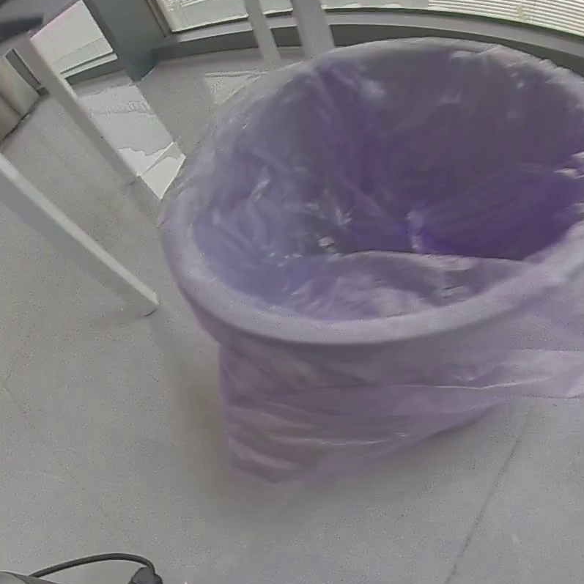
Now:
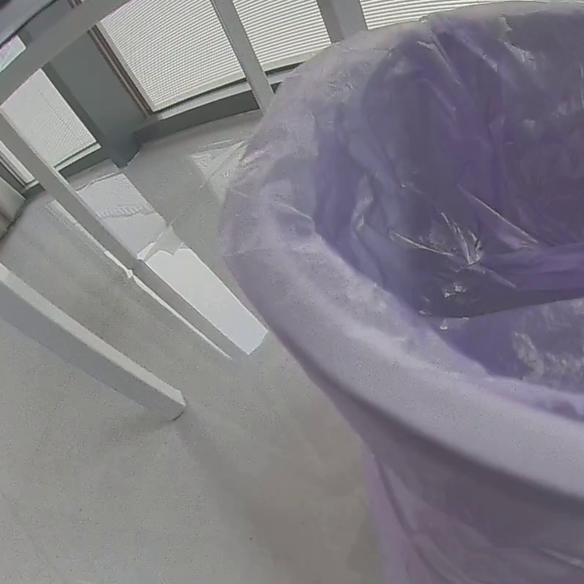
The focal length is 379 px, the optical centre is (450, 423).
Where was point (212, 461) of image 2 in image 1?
[172, 350]
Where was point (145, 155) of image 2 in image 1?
[159, 72]
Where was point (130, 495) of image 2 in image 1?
[105, 371]
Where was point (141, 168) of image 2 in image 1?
[154, 83]
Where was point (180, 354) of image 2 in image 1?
[161, 262]
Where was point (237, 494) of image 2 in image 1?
[186, 376]
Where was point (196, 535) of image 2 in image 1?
[151, 404]
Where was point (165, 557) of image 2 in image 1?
[125, 421]
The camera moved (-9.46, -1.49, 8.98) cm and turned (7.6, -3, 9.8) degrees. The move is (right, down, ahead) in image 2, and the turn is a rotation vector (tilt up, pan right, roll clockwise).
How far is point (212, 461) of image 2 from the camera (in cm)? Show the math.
Match in image 1: (172, 350)
Lens distortion: too large to triangulate
Depth: about 32.5 cm
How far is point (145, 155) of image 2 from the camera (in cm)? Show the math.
Match in image 1: (159, 72)
Lens distortion: too large to triangulate
Depth: about 71.7 cm
